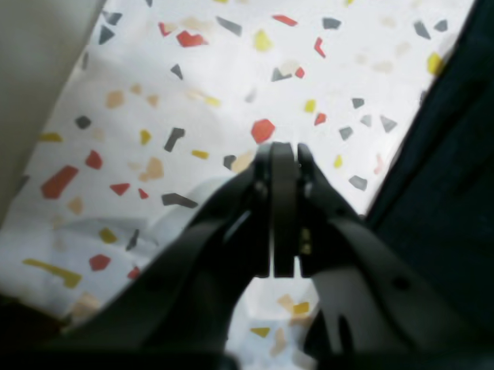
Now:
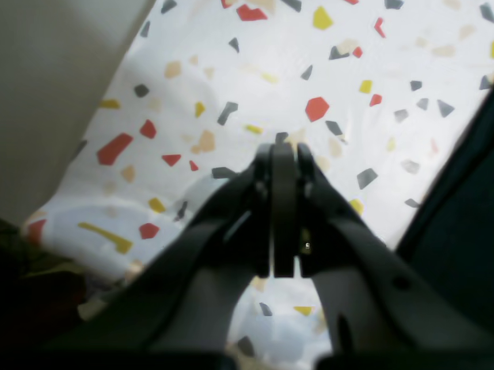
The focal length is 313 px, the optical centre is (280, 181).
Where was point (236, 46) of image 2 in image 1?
[179, 73]
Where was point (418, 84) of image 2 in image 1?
[360, 101]
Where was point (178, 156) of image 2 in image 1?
[126, 185]
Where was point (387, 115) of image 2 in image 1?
[333, 133]
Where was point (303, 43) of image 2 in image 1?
[245, 66]
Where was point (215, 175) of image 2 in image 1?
[164, 201]
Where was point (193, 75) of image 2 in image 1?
[136, 104]
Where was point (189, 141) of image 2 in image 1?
[136, 170]
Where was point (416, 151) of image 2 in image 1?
[363, 166]
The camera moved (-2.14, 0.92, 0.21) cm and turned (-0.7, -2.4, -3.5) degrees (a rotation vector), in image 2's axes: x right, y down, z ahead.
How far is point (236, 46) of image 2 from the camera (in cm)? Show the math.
Match in image 1: (179, 73)
Lens distortion: small
Corrected for the turn = (179, 73) rotated by (0.7, 2.4, 3.5) degrees = (200, 65)
Shift in x = 200 - 236 = -36 px
Pixels from centre = 200 - 280 = -80 px
Depth = (focal length × move right - pixels from centre × move ahead) / shift = (313 × (-2.14) - (-80) × 0.21) / (-36) = (-669.82 - (-16.8)) / (-36) = -653.02 / (-36) = 18.1 cm
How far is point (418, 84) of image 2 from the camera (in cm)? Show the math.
Match in image 1: (360, 101)
Lens distortion: small
Corrected for the turn = (360, 101) rotated by (0.7, 2.4, 3.5) degrees = (379, 101)
Shift in x = 379 - 418 = -39 px
Pixels from centre = 379 - 280 = 99 px
Depth = (focal length × move right - pixels from centre × move ahead) / shift = (313 × (-2.14) - 99 × 0.21) / (-39) = (-669.82 - 20.79) / (-39) = -690.61 / (-39) = 17.7 cm
